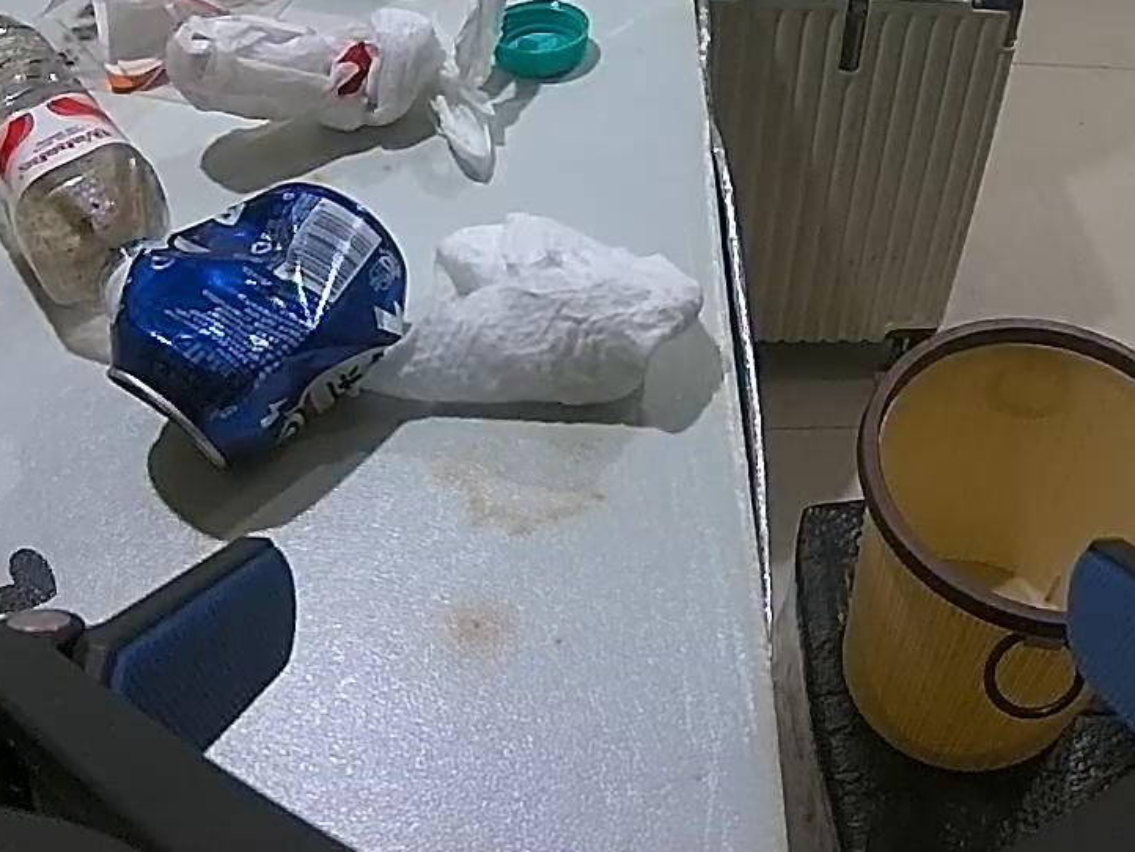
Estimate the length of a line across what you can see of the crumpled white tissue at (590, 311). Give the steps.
Physical span ≈ 9.8 cm
Opposite edges: (420, 311), (700, 311)
Span in the image = 700 − 420 = 280 px
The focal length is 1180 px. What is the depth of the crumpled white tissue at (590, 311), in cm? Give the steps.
Distance = focal length × physical span ÷ span in the image = 1180 × 9.8 ÷ 280 = 41.3 cm
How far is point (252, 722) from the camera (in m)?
0.318
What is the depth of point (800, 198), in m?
1.240
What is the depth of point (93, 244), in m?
0.411
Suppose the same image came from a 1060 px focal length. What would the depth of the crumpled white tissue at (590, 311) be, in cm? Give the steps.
Distance = focal length × physical span ÷ span in the image = 1060 × 9.8 ÷ 280 = 37.1 cm
